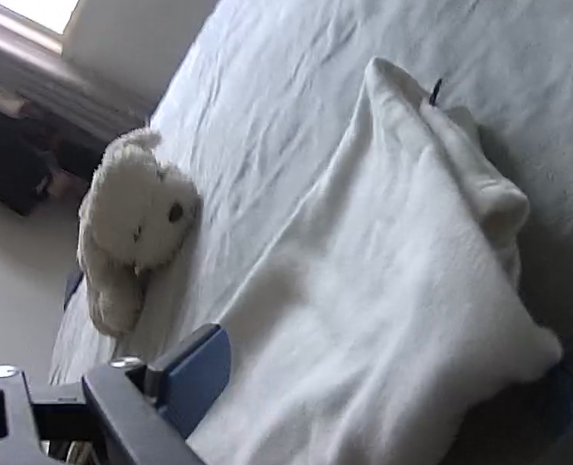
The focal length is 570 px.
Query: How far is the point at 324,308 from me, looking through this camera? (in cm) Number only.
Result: 22.7
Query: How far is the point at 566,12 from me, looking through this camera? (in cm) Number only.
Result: 18.3
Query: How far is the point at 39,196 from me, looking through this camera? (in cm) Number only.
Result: 251.9
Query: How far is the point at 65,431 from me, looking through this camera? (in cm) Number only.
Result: 9.0
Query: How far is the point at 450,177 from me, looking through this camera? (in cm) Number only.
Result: 13.7
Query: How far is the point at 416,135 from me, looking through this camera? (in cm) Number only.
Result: 16.7
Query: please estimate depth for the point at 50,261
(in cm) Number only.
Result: 245.5
